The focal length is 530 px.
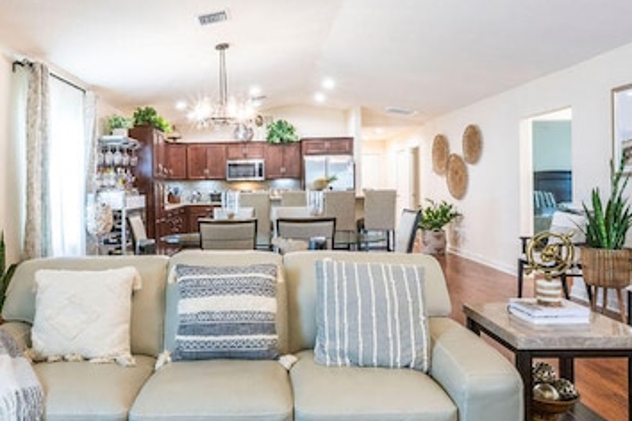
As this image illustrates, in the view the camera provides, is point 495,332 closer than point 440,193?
Yes

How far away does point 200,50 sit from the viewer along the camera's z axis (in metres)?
5.67

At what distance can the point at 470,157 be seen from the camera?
847 centimetres

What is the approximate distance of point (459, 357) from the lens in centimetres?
212

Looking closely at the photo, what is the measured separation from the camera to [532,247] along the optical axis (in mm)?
2606

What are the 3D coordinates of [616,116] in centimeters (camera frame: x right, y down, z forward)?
(262, -84, 524)

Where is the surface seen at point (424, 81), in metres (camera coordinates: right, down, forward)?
(1.39, -1.75, 7.48)

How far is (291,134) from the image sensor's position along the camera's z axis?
10268 millimetres

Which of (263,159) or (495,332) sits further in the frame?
(263,159)

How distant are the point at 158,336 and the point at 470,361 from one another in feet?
4.37

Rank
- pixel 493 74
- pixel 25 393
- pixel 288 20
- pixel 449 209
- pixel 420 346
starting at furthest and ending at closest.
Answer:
pixel 449 209 → pixel 493 74 → pixel 288 20 → pixel 420 346 → pixel 25 393

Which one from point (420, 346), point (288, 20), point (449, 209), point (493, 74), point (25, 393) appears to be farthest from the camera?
point (449, 209)

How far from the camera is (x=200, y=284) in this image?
232 centimetres

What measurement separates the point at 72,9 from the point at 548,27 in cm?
388

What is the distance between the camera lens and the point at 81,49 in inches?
178

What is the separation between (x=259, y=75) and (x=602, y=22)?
4500 mm

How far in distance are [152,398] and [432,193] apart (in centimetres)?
909

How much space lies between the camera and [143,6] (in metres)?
3.89

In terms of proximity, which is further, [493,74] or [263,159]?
[263,159]

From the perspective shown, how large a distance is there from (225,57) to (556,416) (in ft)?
16.9

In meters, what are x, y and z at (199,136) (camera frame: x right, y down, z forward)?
(-2.37, -1.48, 10.34)

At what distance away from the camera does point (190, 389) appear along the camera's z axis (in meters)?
1.94

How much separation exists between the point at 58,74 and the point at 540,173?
633 centimetres
